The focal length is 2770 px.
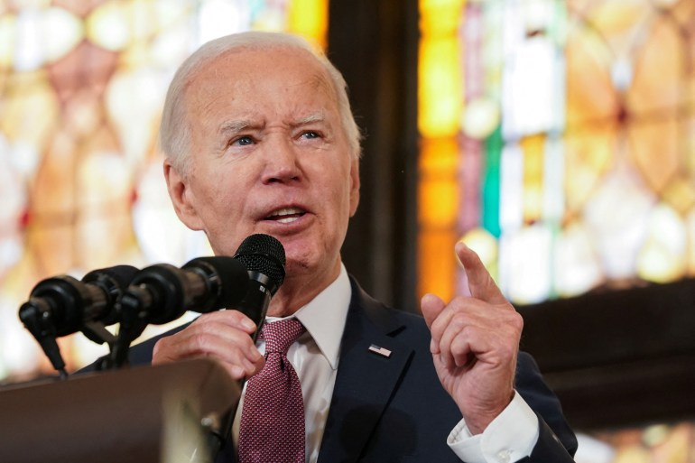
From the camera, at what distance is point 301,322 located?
234 inches

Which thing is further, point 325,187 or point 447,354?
point 325,187

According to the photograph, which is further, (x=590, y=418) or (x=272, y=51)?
(x=590, y=418)

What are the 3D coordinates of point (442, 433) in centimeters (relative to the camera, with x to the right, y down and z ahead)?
(19, 40, 553)

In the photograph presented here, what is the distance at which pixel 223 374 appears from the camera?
365 cm

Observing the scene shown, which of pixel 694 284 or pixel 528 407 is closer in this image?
pixel 528 407

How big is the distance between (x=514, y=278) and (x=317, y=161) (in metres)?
2.77

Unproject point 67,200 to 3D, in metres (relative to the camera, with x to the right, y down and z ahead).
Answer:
(-1.12, -0.12, 11.09)

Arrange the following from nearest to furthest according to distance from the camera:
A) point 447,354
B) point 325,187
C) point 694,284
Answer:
point 447,354 → point 325,187 → point 694,284

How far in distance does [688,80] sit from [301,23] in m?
2.12

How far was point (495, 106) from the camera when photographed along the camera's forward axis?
358 inches

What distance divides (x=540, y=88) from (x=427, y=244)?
0.70 m

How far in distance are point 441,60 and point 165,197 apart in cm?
177

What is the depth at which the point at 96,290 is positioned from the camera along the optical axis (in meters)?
4.14

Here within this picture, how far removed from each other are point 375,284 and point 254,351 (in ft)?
15.8

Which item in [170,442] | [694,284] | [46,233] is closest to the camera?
[170,442]

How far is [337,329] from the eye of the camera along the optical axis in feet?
19.8

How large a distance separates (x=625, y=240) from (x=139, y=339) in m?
2.28

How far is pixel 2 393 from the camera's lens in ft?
12.2

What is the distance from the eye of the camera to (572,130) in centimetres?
870

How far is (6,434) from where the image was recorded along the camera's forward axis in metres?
3.57

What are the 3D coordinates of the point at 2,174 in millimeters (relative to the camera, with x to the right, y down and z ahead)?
(-1398, -230, 11234)

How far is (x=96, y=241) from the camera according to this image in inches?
429
